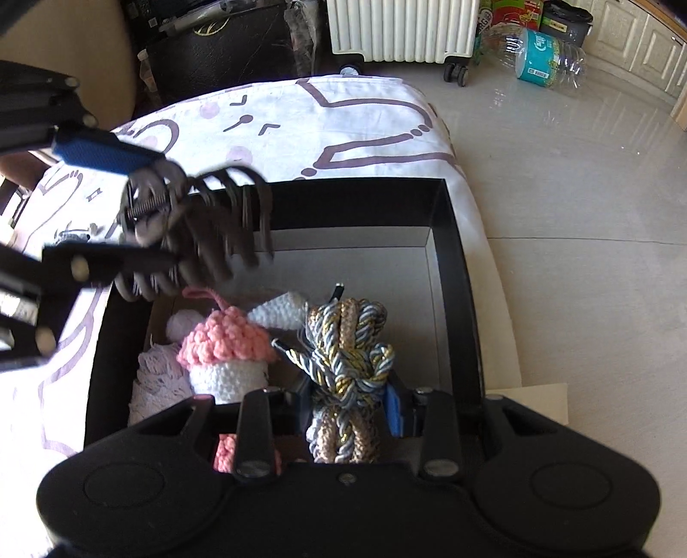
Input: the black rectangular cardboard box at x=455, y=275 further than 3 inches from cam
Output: Yep.
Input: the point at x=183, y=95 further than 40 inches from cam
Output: Nope.
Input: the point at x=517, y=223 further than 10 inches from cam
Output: Yep.
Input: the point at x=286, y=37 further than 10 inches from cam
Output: Yep.
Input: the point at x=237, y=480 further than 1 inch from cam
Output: Yep.
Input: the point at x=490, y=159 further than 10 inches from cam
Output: Yep.
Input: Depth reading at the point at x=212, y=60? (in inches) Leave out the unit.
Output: 20.2
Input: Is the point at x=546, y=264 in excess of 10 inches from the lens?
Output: Yep.
